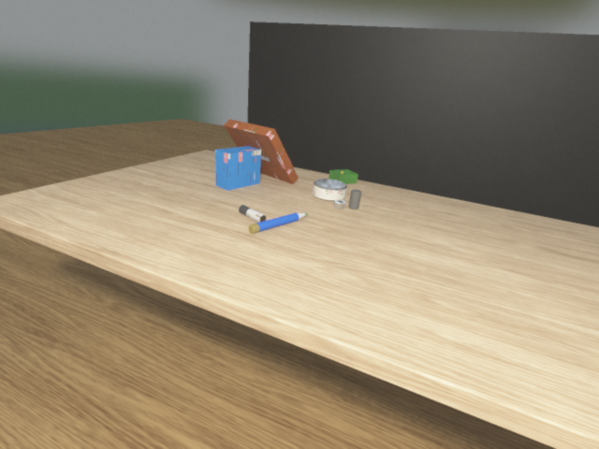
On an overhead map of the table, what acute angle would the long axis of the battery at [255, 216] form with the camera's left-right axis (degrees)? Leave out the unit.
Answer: 42
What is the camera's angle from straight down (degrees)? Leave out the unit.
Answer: 66
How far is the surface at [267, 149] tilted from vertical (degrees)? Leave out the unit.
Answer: 38
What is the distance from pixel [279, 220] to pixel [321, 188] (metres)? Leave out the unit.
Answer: 0.20
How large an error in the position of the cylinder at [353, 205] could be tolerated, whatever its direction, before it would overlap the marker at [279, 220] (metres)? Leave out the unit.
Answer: 0.13
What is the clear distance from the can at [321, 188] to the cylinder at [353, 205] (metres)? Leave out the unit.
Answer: 0.03
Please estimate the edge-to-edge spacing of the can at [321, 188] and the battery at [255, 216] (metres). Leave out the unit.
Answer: 0.20
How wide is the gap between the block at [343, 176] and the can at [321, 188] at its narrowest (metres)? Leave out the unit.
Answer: 0.08
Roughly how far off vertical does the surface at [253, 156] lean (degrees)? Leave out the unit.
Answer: 0
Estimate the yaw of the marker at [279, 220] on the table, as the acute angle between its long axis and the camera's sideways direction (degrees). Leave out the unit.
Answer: 43
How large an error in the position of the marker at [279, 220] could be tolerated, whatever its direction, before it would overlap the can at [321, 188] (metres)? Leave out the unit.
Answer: 0.12
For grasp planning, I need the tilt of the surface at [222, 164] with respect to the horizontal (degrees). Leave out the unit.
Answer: 90
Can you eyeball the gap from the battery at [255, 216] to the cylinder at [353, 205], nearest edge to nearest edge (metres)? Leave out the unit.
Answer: 0.22
